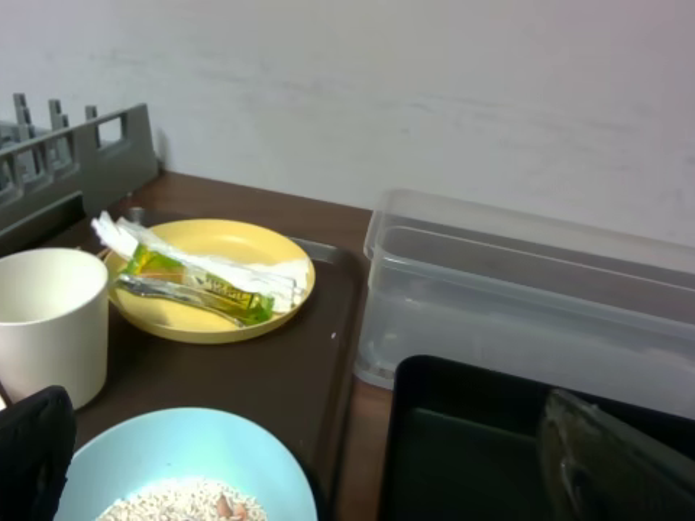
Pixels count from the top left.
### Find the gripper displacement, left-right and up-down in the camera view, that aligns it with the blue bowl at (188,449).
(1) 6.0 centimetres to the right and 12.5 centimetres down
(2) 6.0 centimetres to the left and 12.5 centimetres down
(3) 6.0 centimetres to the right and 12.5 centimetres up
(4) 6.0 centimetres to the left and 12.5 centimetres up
2

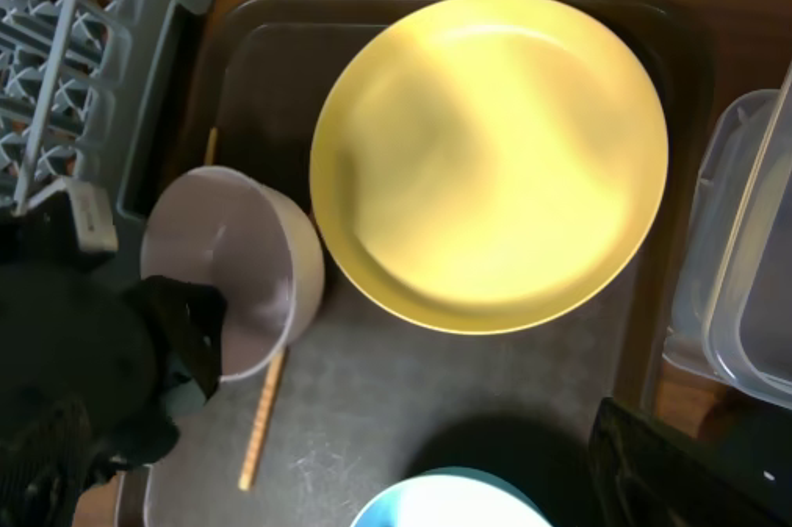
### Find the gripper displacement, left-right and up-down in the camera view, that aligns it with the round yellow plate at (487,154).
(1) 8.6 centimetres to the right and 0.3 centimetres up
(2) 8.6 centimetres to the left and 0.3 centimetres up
1

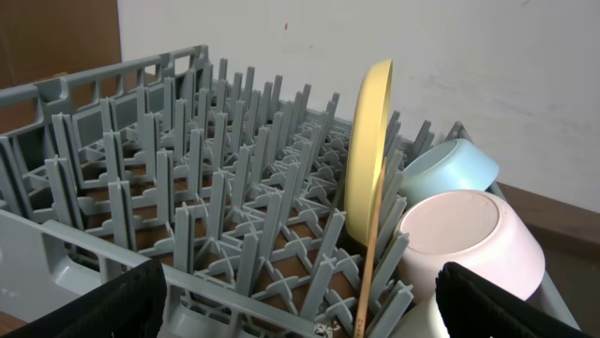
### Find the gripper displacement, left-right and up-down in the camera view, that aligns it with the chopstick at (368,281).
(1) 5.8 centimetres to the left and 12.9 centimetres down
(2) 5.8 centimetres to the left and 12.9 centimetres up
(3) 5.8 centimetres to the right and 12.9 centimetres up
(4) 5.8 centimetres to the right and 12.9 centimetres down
4

